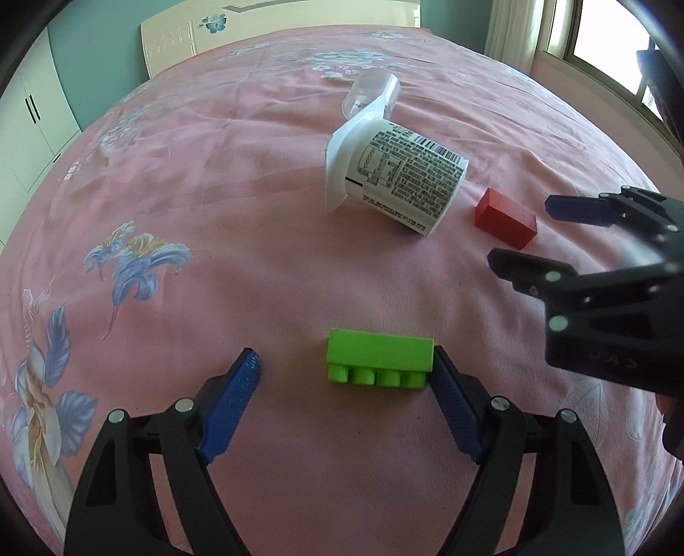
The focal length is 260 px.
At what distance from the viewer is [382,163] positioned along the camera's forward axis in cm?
11.4

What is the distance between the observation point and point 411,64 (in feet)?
1.252

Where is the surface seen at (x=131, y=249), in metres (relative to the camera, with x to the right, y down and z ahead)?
(-0.156, -0.025, 0.143)

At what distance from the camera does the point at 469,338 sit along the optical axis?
0.116 meters

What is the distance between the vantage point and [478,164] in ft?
0.610

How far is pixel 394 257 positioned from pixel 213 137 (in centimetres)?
23.8

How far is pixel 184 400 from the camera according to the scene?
70 millimetres

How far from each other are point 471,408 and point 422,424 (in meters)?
0.036

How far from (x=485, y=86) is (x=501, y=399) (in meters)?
0.531

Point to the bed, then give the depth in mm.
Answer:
(214,170), 187 mm

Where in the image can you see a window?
(598,39)

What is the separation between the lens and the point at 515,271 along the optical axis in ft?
0.352

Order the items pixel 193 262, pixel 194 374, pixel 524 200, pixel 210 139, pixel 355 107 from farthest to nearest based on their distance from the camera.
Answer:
pixel 210 139, pixel 355 107, pixel 524 200, pixel 193 262, pixel 194 374

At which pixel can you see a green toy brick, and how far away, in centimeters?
[378, 359], 9.8 centimeters

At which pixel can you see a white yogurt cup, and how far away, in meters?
[397, 179], 0.115 meters

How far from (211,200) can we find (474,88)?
441 millimetres

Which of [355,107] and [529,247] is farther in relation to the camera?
[355,107]

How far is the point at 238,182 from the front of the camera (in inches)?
6.90

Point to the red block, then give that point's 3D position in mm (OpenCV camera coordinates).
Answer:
(504, 218), at (97, -40, 135)

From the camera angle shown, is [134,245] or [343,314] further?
[134,245]

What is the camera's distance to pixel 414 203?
0.391 ft

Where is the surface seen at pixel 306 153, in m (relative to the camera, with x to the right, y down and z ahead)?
(-0.031, -0.106, 0.192)
